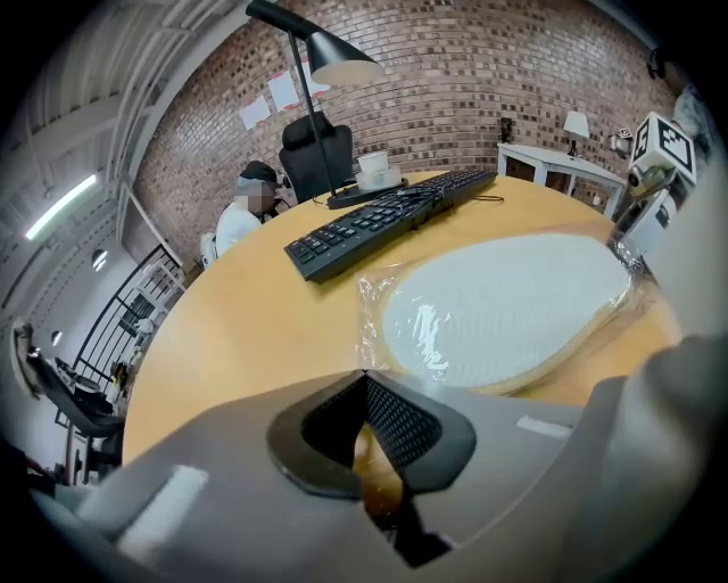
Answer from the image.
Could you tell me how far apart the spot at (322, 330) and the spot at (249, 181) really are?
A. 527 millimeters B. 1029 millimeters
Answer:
B. 1029 millimeters
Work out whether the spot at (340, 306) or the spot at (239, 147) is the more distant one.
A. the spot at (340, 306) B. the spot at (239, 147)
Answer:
B. the spot at (239, 147)
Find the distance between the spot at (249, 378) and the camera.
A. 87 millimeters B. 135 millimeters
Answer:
B. 135 millimeters
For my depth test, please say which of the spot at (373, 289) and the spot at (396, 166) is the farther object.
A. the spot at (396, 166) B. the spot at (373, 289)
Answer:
A. the spot at (396, 166)
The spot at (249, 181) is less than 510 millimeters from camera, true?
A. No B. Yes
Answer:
A. No
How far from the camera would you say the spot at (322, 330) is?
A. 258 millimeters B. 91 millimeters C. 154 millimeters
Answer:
C. 154 millimeters
